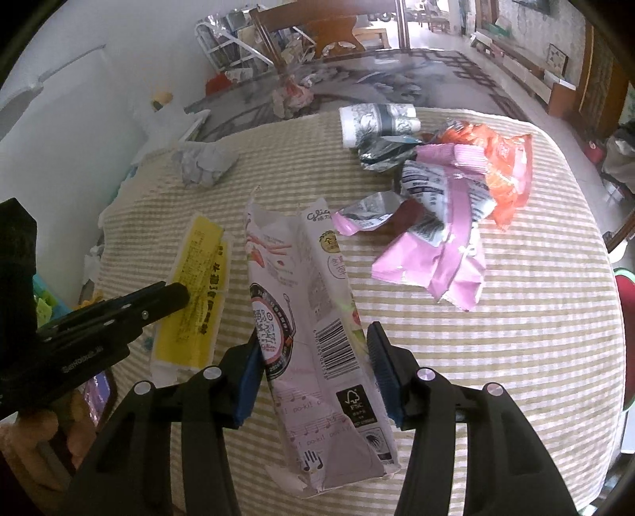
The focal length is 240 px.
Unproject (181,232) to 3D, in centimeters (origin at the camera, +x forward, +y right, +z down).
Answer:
(28.7, -18.1, -4.6)

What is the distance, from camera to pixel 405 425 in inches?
2.52

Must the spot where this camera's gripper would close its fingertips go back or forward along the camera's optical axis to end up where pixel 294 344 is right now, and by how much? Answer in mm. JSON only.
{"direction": "back", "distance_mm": 27}

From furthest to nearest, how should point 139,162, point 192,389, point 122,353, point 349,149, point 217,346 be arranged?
point 139,162, point 349,149, point 217,346, point 122,353, point 192,389

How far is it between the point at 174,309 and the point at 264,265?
81 millimetres

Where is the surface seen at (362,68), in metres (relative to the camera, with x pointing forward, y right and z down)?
(0.375, 0.092, -0.413)

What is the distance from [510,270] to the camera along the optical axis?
158mm

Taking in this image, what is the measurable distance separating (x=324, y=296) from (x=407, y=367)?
0.05 meters

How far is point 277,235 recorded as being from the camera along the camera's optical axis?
0.12m

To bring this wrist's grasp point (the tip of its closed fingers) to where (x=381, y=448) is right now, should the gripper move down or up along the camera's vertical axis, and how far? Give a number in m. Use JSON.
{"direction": "down", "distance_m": 0.039}

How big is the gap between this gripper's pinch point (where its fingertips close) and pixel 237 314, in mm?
111

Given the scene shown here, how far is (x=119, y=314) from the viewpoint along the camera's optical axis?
0.10 metres

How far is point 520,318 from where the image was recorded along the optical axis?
0.461ft

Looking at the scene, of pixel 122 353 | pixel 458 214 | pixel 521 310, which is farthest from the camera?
pixel 521 310

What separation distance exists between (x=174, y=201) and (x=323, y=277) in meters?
0.32

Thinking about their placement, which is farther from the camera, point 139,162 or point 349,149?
point 139,162

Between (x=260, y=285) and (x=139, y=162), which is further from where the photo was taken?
(x=139, y=162)

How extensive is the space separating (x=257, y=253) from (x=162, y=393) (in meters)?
0.08

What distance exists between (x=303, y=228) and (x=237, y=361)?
0.248ft

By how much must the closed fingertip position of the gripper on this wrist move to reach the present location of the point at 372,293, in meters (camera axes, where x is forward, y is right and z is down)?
(0.058, 0.042, -0.016)

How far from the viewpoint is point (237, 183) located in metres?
0.29

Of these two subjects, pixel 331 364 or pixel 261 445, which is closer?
pixel 331 364

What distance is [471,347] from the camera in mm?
147

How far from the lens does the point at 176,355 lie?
0.14 metres

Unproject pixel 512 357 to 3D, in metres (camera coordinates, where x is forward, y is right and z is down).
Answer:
(0.132, 0.147, 0.069)

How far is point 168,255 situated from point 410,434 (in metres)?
0.33

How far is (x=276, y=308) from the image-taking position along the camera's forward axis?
10.6 centimetres
